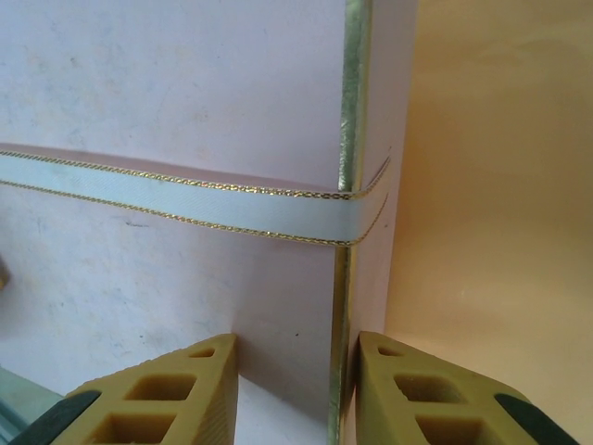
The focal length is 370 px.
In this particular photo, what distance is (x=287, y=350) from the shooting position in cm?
8.4

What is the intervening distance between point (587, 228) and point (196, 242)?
0.404ft

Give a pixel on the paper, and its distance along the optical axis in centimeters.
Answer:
(500,185), 13.1 centimeters

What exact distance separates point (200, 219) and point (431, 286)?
4.16 inches

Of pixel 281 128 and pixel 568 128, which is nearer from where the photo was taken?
pixel 281 128

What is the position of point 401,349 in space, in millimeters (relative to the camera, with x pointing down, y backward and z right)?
(29, -81, 24)

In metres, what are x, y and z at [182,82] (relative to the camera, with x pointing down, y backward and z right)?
(-0.028, -0.073, -0.022)

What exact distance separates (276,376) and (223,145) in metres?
0.06

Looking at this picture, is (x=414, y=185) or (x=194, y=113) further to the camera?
(x=414, y=185)

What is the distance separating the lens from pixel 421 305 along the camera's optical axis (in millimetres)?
151

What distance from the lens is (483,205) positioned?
0.441 feet

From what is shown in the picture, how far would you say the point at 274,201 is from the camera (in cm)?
7.1

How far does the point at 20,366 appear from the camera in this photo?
0.14m

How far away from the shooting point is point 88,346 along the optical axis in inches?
4.68

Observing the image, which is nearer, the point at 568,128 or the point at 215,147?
the point at 215,147

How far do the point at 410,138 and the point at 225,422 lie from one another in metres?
0.12

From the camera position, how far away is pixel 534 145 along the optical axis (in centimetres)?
12.4

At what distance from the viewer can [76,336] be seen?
12.0 centimetres
